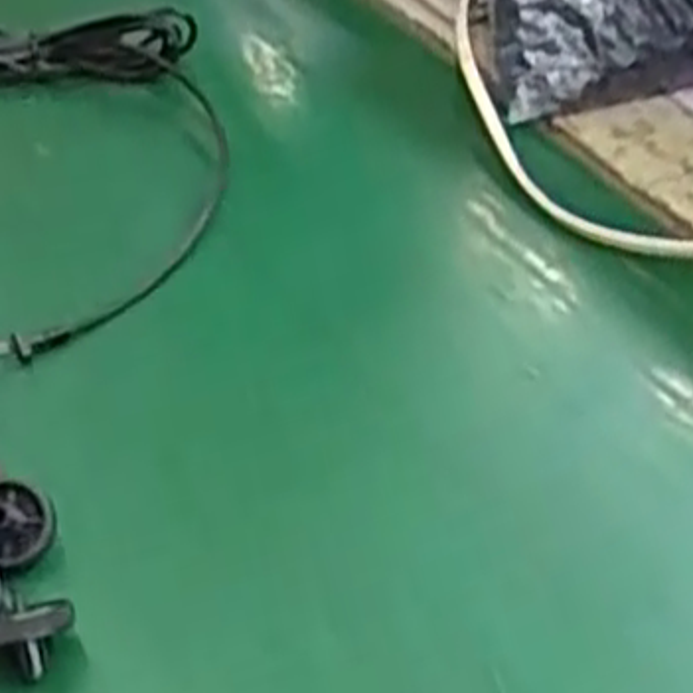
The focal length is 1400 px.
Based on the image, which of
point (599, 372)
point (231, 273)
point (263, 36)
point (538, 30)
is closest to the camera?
point (599, 372)

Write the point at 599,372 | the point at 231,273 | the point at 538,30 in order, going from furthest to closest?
the point at 538,30, the point at 231,273, the point at 599,372

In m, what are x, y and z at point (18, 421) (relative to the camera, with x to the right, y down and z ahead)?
(-0.096, 0.022, 0.413)

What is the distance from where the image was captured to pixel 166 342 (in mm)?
428

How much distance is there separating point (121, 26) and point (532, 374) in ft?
0.719

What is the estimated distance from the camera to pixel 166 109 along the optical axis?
52.4cm

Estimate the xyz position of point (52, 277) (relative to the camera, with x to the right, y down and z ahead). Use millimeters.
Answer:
(-117, -27, 559)

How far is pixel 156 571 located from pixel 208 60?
232mm

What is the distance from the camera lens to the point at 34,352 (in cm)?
41.7

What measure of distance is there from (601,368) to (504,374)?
0.029 metres

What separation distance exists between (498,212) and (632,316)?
6.5 cm

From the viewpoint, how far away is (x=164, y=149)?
532mm

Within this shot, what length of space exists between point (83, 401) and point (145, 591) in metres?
0.061

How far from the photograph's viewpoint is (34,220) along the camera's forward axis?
541 millimetres

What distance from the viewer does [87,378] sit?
0.422 meters

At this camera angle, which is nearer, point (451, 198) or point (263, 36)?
point (451, 198)

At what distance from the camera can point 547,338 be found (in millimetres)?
423

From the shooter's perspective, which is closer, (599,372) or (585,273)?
(599,372)

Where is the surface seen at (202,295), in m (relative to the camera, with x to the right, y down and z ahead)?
(-0.045, -0.016, 0.442)

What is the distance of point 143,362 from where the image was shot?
1.398 feet

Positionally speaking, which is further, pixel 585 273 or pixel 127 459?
pixel 585 273

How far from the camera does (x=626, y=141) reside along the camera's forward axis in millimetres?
501

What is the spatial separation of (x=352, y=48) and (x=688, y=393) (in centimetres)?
25.2
